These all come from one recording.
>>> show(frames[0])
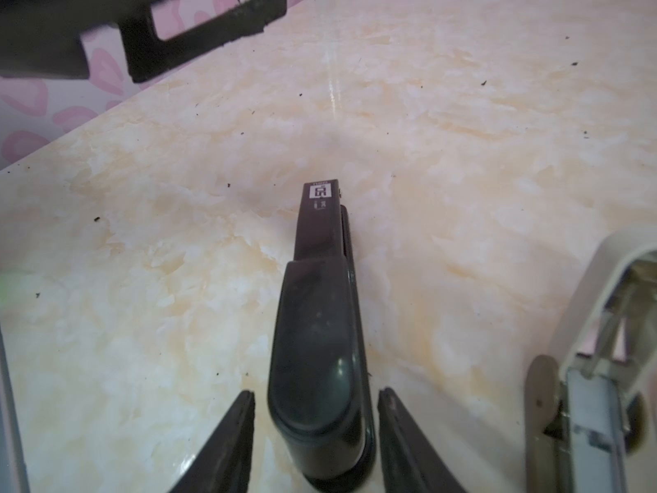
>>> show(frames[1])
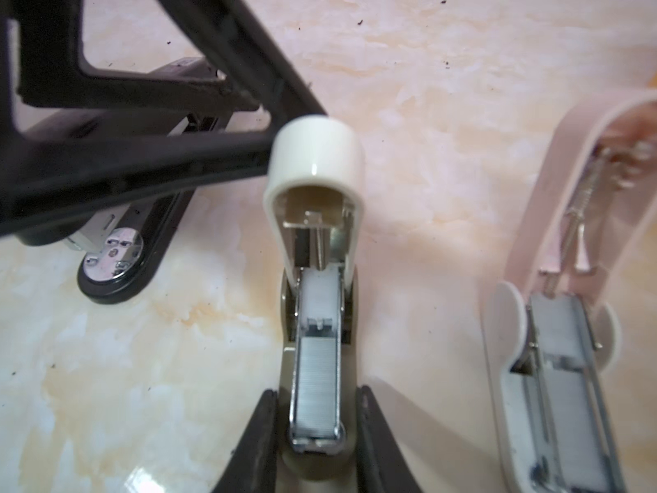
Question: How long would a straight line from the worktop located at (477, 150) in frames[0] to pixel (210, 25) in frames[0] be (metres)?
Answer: Just about 0.202 metres.

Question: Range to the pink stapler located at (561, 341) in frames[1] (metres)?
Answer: 0.089 metres or so.

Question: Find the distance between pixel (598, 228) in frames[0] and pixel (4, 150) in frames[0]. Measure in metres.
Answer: roughly 0.690 metres

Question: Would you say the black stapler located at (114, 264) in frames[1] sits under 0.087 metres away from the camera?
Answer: No

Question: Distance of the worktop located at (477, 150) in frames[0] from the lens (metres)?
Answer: That's 0.227 metres.

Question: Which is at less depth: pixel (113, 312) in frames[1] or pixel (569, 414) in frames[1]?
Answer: Pixel (569, 414) in frames[1], by the look of it.

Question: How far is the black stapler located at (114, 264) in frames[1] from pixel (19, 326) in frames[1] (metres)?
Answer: Roughly 0.052 metres in a straight line.

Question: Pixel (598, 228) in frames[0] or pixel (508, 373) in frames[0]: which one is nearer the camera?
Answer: Pretty sure it's pixel (508, 373) in frames[0].

